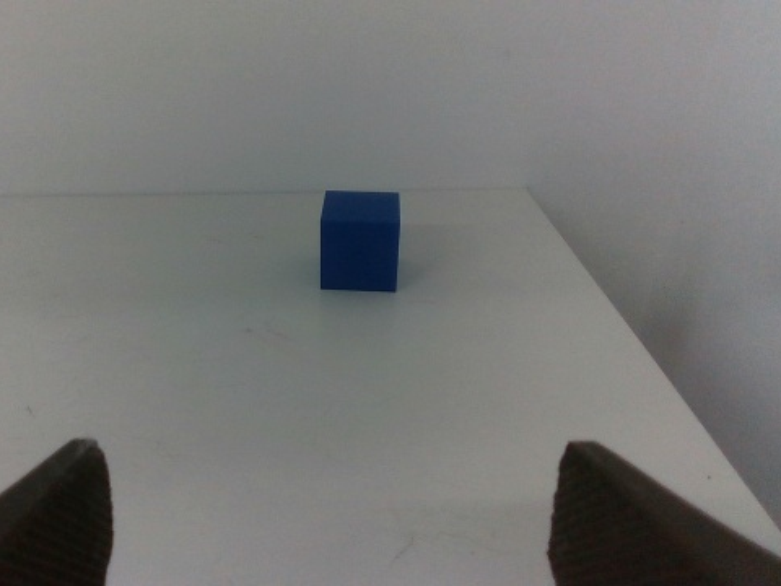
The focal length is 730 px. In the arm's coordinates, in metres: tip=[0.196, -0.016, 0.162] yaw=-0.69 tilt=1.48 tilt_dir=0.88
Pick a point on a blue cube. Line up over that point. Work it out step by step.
Blue cube: at (360, 240)
Going straight down, the gripper lands: below the image
Error right in the image ≈ 0.034 m
Error up in the image ≈ 0.344 m
Image right, in the arm's axes = (cos(yaw), sin(yaw)) = (cos(-0.69), sin(-0.69)) = (0.771, -0.637)
Image up, in the arm's axes = (-sin(yaw), cos(yaw)) = (0.637, 0.771)
Move = error right * image right + error up * image up = 0.034 * (0.771, -0.637) + 0.344 * (0.637, 0.771) = (0.245, 0.244) m
New position = tip + move = (0.196, -0.016) + (0.245, 0.244) = (0.441, 0.228) m
Length of the move = sqrt(0.245^2 + 0.244^2) = 0.346 m
Lined up before moving (within 0.02 m)? 0.346 >= 0.02, so no
